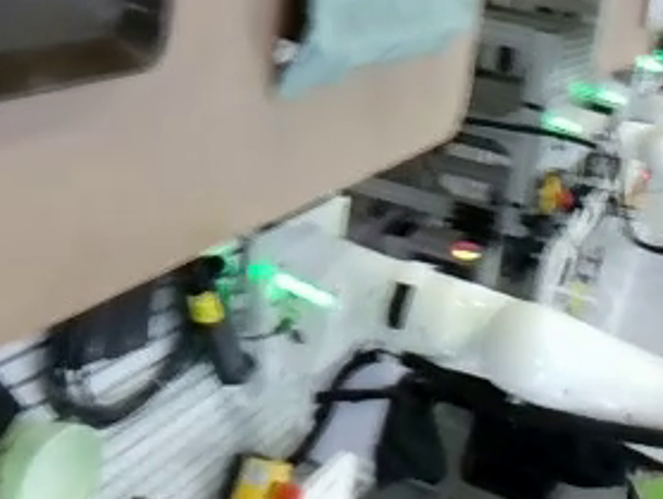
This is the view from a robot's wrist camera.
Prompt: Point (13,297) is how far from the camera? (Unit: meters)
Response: Approx. 0.530 m

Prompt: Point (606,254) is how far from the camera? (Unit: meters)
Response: Approx. 2.376 m

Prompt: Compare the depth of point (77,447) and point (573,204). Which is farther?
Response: Point (573,204)

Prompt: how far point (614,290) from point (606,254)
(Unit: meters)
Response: Approx. 0.104 m

